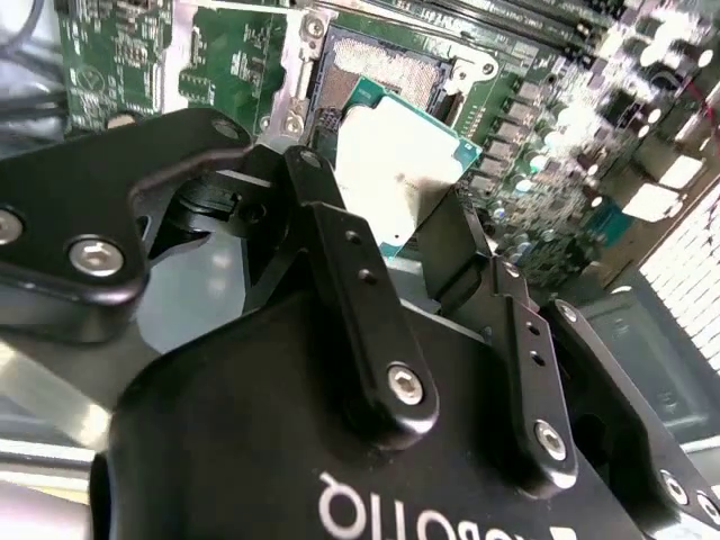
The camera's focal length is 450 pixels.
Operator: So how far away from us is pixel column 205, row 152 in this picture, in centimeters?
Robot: 9.6 cm
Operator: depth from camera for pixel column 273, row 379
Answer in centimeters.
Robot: 6.7 cm
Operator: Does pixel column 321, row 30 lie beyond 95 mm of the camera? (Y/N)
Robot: Y
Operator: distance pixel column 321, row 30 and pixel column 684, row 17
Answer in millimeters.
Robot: 163 mm
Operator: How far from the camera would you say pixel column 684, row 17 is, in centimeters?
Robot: 19.8 cm
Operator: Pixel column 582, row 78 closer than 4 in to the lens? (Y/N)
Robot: N
